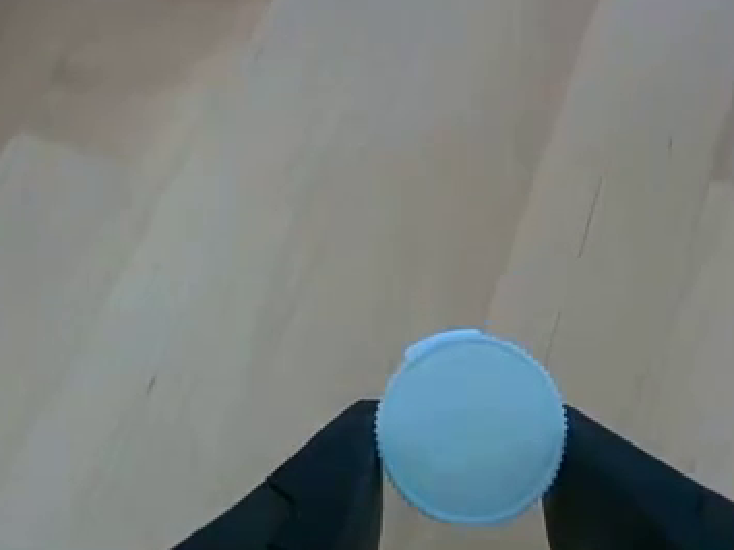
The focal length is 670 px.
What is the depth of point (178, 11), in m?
0.199
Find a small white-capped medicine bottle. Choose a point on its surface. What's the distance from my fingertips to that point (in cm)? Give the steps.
Where the fingertips would meet: pixel (469, 439), depth ≈ 11.0 cm
Small white-capped medicine bottle: pixel (474, 431), depth ≈ 9.0 cm
Forward = object depth − fingertip depth = 9.0 − 11.0 = -2.0 cm
Right of the fingertips ≈ -0.1 cm
Down from the fingertips ≈ -0.4 cm
Total distance = √(forward² + right² + down²) = √((-2.0)² + (-0.1)² + (-0.4)²) = 2.0 cm
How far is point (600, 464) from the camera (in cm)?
8.1
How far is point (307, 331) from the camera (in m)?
0.170
